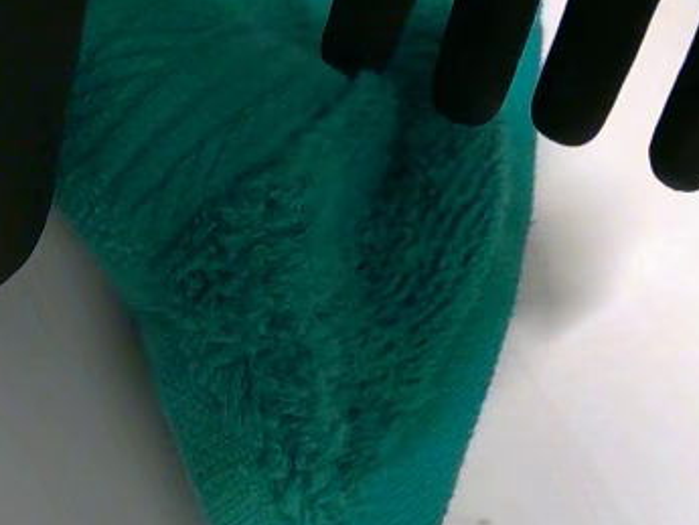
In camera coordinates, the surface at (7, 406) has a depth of 10.4 cm.
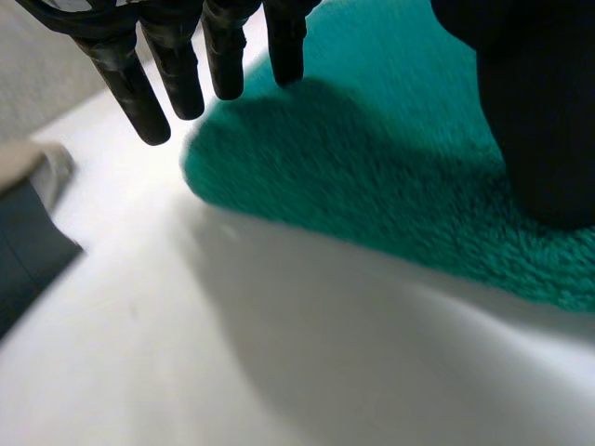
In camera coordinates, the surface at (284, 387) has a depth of 12.8 cm.
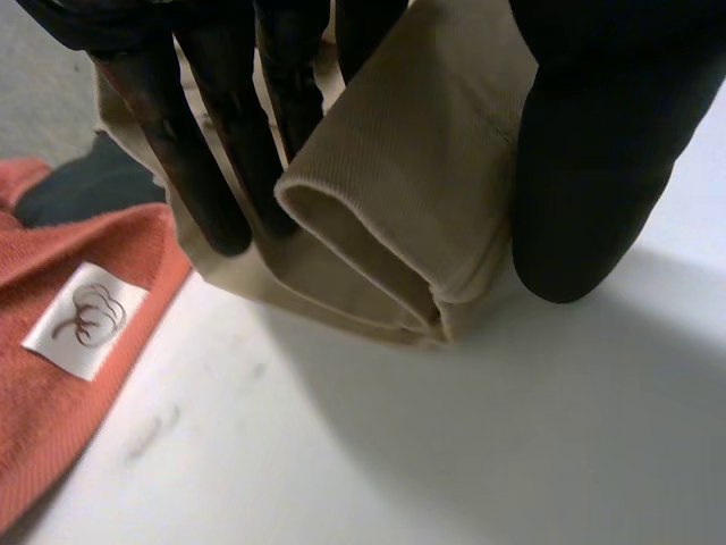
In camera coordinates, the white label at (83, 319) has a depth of 19.9 cm.
